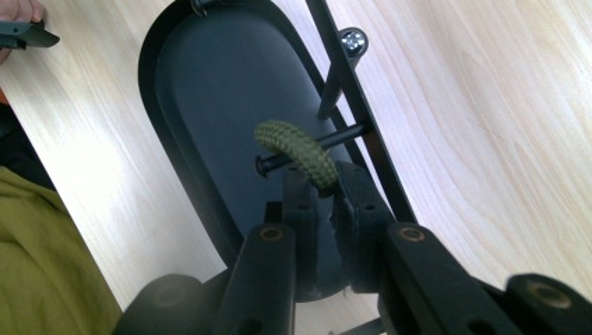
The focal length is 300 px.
Quick sanity check: the point at [183, 28] more than 500 millimetres out from the camera?
Options: Yes | No
No
depth from camera for the point at [351, 78]
Options: 106 millimetres | 215 millimetres | 52 millimetres | 26 millimetres
106 millimetres
Checking: how far is the point at [95, 235] from my camera right now?
Options: 170 millimetres | 305 millimetres
305 millimetres
Could you work out the distance between the point at [95, 235] and the point at [21, 175]?
Options: 35 millimetres | 60 millimetres | 103 millimetres | 176 millimetres
176 millimetres
Which is at a greater distance from the camera, the point at [21, 175] or the point at [264, 77]?
Options: the point at [264, 77] | the point at [21, 175]
the point at [21, 175]
I need to know: is the point at [154, 237] over 500 millimetres from the camera?
Options: Yes | No
No
Compute the depth of the point at [282, 42] in camera coordinates.
Options: 289 millimetres | 558 millimetres
289 millimetres
